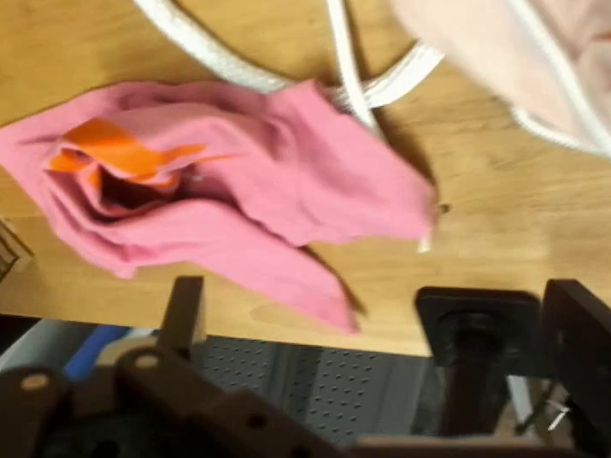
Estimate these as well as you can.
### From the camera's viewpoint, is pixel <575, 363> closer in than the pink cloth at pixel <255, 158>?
yes

